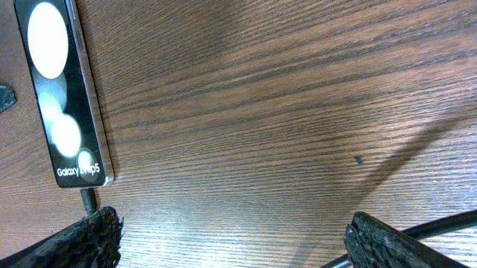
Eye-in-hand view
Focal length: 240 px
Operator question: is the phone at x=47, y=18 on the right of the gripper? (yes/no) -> No
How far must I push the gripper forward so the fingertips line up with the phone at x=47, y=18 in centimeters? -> 13.1
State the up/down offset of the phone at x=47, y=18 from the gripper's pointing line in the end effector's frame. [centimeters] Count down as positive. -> -7.5
